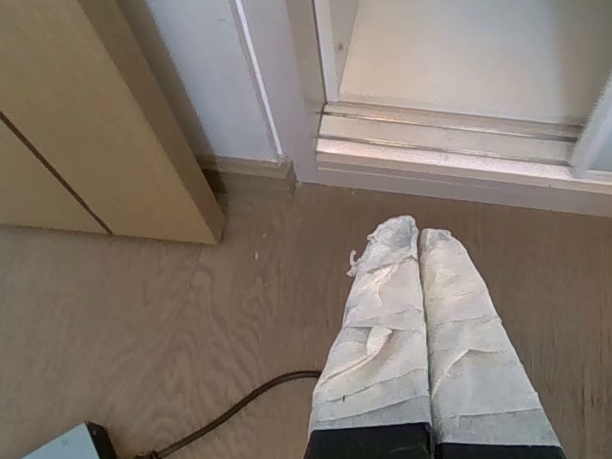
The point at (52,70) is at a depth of 503 millimetres.
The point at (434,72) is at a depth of 833 millimetres.
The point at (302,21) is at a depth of 634 millimetres.
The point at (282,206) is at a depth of 831 millimetres.
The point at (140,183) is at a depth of 656 millimetres.
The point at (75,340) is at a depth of 767 millimetres.
